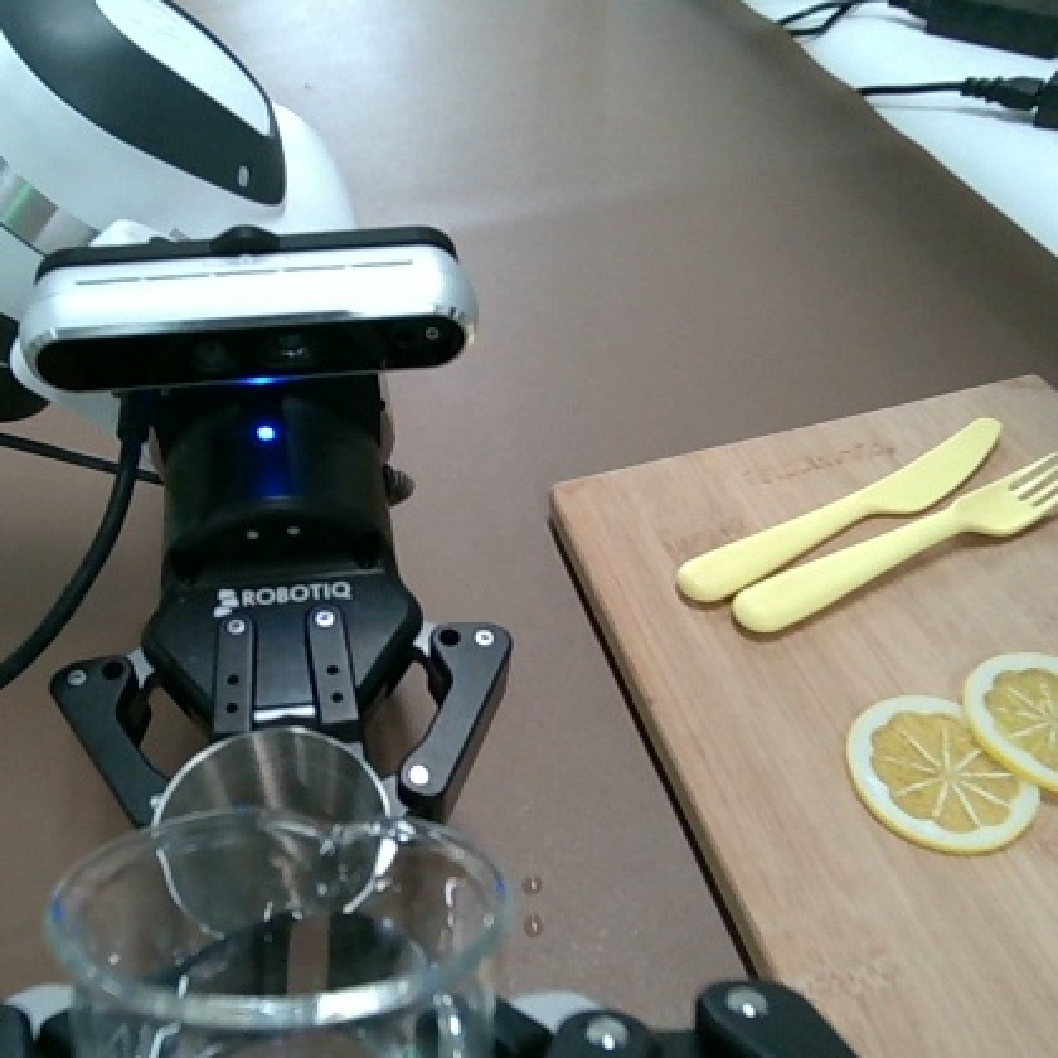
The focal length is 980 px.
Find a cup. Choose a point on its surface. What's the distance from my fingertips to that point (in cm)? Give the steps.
Where the fingertips would meet: at (325, 939), depth ~ 16.4 cm
Cup: at (295, 1034), depth ~ 10.0 cm
Forward = object depth - fingertip depth = 10.0 - 16.4 = -6.4 cm
Right of the fingertips ~ 0.1 cm
Down from the fingertips ~ -1.3 cm
Straight-line distance = sqrt(forward**2 + right**2 + down**2) = sqrt((-6.4)**2 + 0.1**2 + (-1.3)**2) = 6.5 cm
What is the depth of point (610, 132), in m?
0.72
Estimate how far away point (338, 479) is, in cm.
28.7
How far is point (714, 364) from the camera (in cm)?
51.7
